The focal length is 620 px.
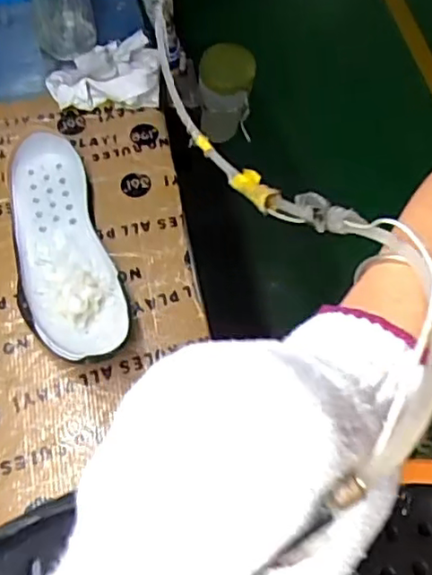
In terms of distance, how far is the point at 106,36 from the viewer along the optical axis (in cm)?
80.6

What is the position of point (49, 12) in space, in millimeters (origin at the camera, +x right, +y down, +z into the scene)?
(-210, -347, 758)

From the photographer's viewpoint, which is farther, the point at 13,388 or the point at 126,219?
the point at 126,219

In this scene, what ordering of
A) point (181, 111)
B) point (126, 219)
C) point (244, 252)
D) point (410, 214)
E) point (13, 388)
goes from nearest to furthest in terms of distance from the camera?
point (410, 214) → point (181, 111) → point (13, 388) → point (126, 219) → point (244, 252)

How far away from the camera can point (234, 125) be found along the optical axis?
2.912ft

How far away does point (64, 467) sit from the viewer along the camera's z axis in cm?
55.7

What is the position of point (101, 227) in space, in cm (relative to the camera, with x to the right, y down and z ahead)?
(-12.4, -6.6, 66.5)

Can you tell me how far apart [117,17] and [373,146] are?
4.593ft

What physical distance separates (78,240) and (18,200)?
0.261ft

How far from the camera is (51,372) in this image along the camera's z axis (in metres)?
0.60

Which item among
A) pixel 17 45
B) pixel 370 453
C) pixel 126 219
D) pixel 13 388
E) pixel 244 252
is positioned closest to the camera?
pixel 370 453

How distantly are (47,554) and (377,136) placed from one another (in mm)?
1940

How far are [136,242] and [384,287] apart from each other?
0.42 meters

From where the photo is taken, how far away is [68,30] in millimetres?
778

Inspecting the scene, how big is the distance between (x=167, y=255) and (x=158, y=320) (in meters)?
0.07

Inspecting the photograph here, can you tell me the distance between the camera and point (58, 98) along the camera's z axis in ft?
2.38

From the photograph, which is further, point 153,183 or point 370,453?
point 153,183

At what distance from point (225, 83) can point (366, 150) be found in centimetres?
135.2

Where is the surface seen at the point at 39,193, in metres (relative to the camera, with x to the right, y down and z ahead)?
(-0.189, -0.101, 0.656)

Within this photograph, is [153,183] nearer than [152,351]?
No

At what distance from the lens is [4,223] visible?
0.66 metres

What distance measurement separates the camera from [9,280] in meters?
0.63

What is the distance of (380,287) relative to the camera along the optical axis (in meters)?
0.28
